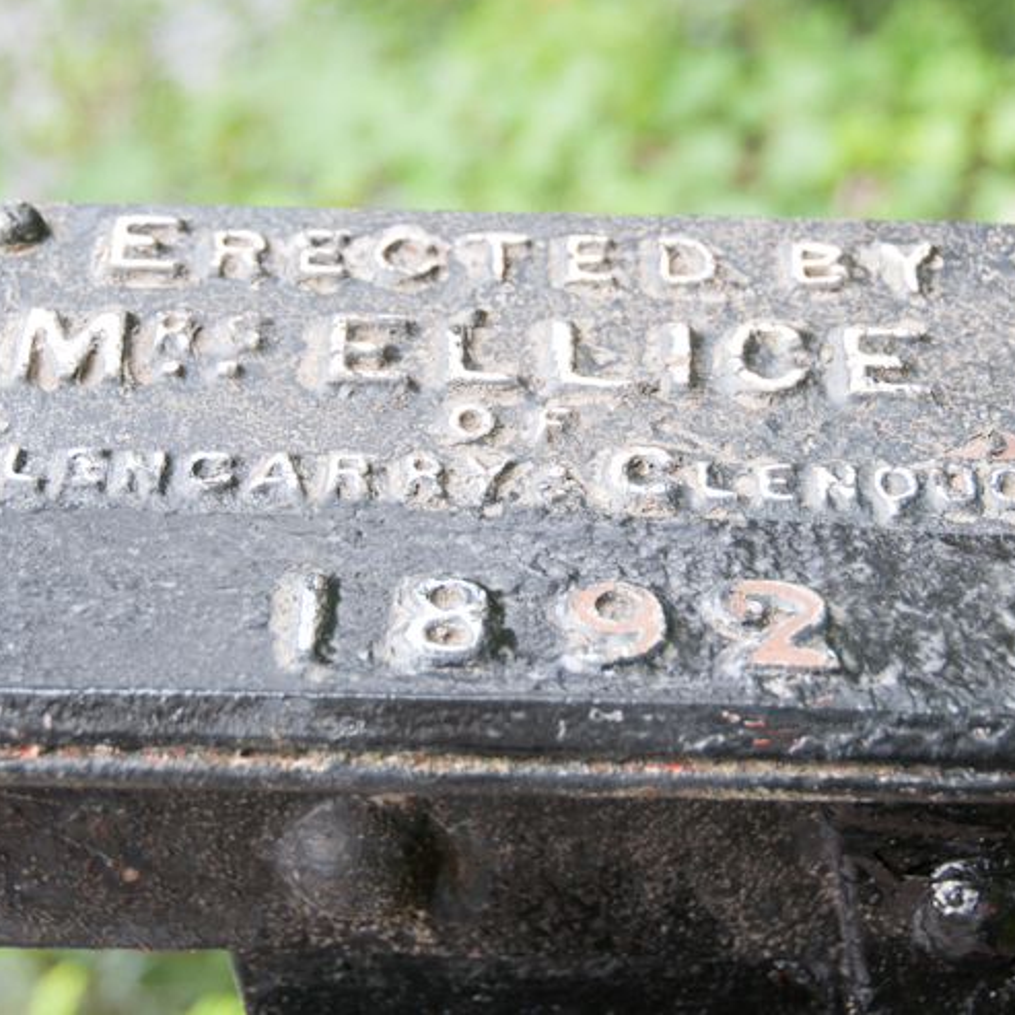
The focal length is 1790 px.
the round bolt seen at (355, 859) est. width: 2.7 centimeters
